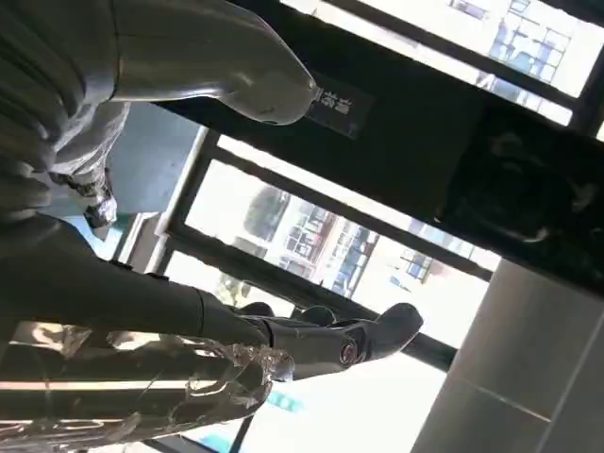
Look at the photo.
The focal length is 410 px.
Camera distance of pixel x=427, y=56?
A) 4.227 m B) 2.033 m
B) 2.033 m
i need the depth for pixel x=142, y=109
A) 0.600 m B) 0.922 m
A) 0.600 m
Tell me the distance from the camera to pixel x=581, y=185.
A) 0.054 m B) 0.203 m C) 0.392 m D) 0.105 m
C) 0.392 m
Estimate the distance between the camera and pixel x=568, y=364.
A) 1.689 m B) 0.425 m C) 0.848 m D) 3.366 m
A) 1.689 m
Would you say pixel x=598, y=33 sits under 0.9 m away from the camera?
A) No B) Yes
A) No
